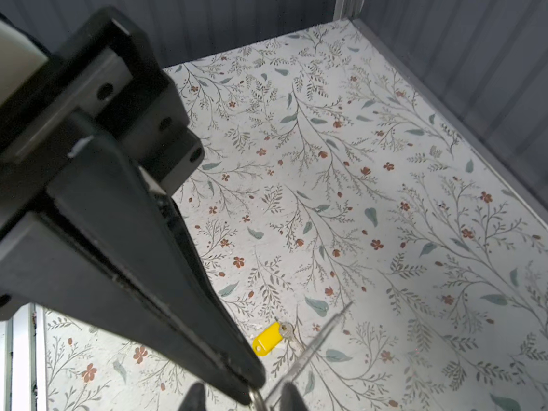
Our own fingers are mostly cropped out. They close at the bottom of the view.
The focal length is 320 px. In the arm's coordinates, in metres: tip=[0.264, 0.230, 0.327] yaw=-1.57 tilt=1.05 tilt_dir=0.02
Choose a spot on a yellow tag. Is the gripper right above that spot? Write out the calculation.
Yellow tag: pixel (265, 342)
Going straight down, the gripper lands at: (239, 401)
Gap right in the image: about 0.023 m
Gap up in the image: about 0.089 m
Image right, in the arm's axes = (cos(yaw), sin(yaw)) = (cos(-1.57), sin(-1.57)) = (0.001, -1.000)
Image up, in the arm's axes = (-sin(yaw), cos(yaw)) = (1.000, 0.001)
Move = gap right * image right + gap up * image up = 0.023 * (0.001, -1.000) + 0.089 * (1.000, 0.001) = (0.089, -0.023) m
Goal = tip + move = (0.264, 0.230) + (0.089, -0.023) = (0.353, 0.207) m
Length of the move = sqrt(0.089^2 + (-0.023)^2) = 0.092 m
Lined up (within 0.02 m)? 0.092 >= 0.02, so no
